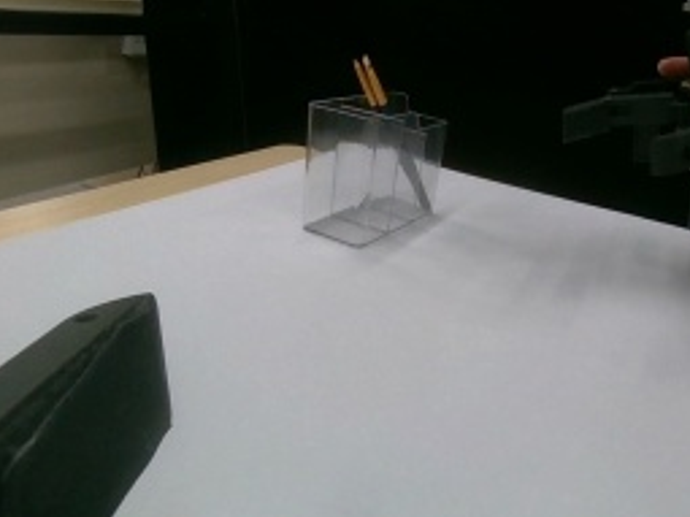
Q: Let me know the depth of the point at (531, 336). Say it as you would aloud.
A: fourteen inches
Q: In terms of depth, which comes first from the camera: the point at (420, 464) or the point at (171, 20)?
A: the point at (420, 464)
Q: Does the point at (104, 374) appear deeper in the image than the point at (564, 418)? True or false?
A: false
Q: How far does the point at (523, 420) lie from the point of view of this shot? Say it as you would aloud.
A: eleven inches
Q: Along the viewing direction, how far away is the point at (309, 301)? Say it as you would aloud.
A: fifteen inches
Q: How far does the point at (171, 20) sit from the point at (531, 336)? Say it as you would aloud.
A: forty-eight inches
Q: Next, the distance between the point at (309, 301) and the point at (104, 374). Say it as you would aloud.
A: twelve inches
